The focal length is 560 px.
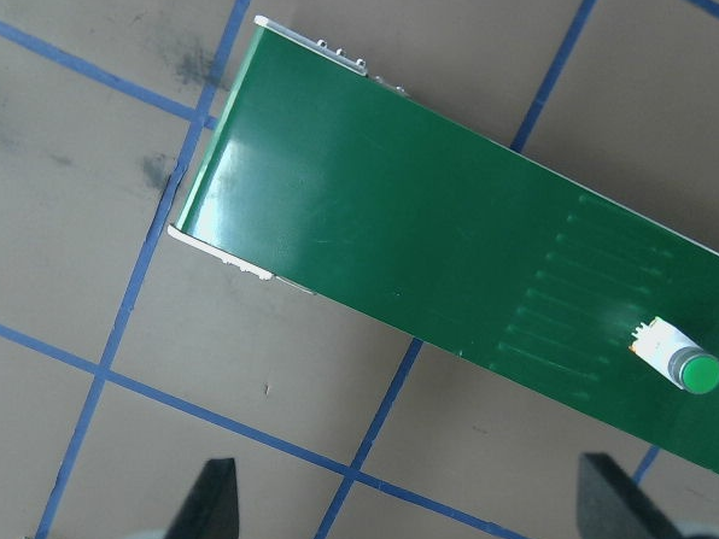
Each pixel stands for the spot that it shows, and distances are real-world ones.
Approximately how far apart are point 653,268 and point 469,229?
136 millimetres

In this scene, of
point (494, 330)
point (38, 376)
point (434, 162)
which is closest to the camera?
point (434, 162)

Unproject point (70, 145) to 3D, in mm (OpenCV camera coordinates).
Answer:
(-234, -101, 450)

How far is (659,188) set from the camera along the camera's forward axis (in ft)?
1.495

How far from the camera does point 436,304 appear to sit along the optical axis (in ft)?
1.331

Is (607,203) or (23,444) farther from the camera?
(23,444)

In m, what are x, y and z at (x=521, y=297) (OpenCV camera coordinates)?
(0.118, 0.020, 0.405)

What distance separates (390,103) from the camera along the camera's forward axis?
0.375m

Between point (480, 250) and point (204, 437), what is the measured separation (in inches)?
11.83

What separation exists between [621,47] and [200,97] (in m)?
0.333

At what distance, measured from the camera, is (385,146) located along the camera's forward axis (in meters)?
0.381

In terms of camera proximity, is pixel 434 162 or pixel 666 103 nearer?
pixel 434 162

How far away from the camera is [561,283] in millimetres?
402

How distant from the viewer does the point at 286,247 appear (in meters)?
0.397

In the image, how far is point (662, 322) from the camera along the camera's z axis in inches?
15.82

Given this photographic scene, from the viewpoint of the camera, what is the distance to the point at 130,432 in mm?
505

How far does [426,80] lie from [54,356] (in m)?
0.395

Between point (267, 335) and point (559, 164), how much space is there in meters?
0.283

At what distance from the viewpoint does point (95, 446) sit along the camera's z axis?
20.01 inches

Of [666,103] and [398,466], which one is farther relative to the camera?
[398,466]

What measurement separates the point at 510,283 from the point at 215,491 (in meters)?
0.313

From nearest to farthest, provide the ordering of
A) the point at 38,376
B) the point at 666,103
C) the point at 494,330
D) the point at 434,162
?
the point at 434,162, the point at 494,330, the point at 666,103, the point at 38,376

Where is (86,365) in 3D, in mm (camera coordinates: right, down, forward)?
(-240, 85, 492)
